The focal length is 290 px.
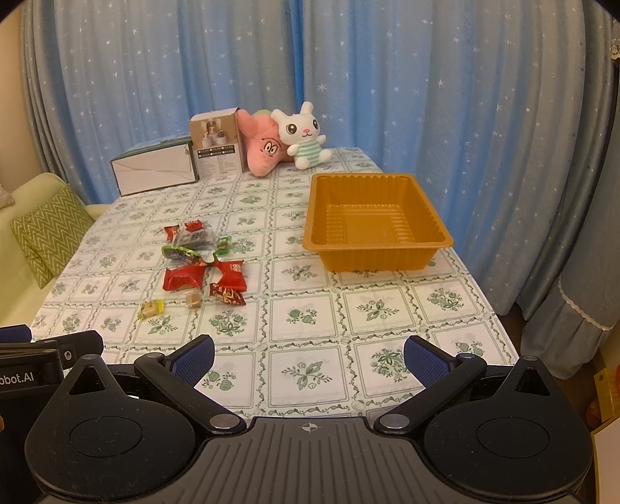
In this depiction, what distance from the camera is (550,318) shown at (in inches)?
35.83

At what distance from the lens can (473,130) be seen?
2.751 feet

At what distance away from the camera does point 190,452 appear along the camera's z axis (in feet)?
0.146

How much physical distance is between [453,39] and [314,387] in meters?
1.017

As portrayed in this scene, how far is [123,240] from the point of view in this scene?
21.95 inches

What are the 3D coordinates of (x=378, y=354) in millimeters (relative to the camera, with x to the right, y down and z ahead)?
(81, 100, 323)

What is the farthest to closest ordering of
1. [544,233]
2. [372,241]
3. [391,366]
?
[544,233] → [372,241] → [391,366]

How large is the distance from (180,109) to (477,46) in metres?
1.119

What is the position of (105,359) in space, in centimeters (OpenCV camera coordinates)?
(-28.7, 12.8, 32.2)

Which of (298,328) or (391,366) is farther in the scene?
(298,328)

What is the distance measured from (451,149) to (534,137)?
1.217 ft

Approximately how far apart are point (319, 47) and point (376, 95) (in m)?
0.259

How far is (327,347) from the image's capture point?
1.107 ft

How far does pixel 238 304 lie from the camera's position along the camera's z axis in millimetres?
400

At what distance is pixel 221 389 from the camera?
0.297 meters

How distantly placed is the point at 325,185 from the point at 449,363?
537 mm

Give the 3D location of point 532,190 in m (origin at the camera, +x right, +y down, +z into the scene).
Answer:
(0.879, -0.306, 0.863)

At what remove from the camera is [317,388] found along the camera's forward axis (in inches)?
11.62

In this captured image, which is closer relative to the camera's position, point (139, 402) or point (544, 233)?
point (139, 402)

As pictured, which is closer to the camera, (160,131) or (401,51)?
(401,51)

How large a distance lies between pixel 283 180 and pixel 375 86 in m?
0.502

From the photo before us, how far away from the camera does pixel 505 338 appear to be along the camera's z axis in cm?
31.2

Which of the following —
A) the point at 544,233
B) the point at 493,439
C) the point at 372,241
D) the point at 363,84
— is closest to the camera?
the point at 493,439
